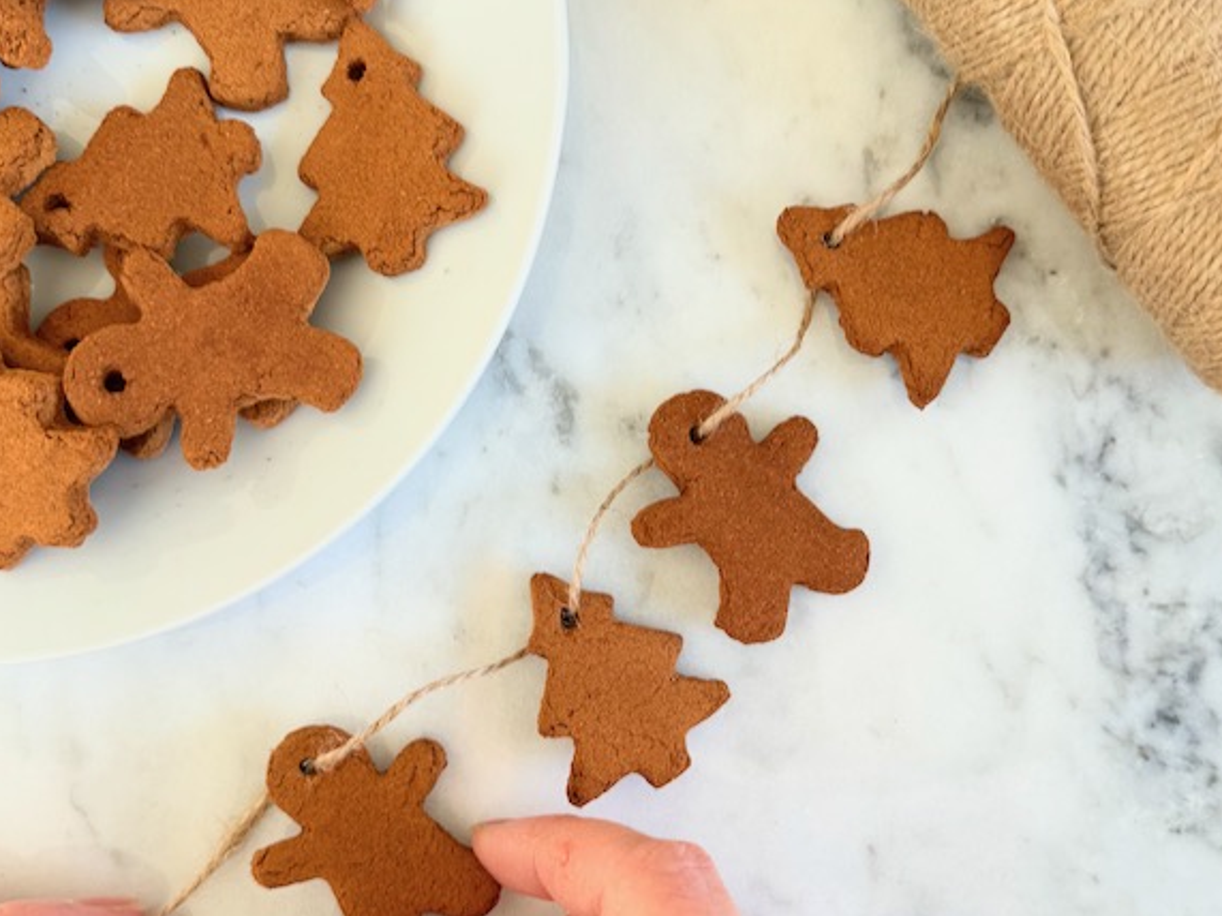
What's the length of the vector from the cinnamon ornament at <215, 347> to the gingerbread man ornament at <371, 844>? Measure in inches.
Around 4.9 inches
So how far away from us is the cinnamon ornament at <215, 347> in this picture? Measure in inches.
Around 19.6 inches
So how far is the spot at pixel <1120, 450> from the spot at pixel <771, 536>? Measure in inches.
Around 3.6 inches
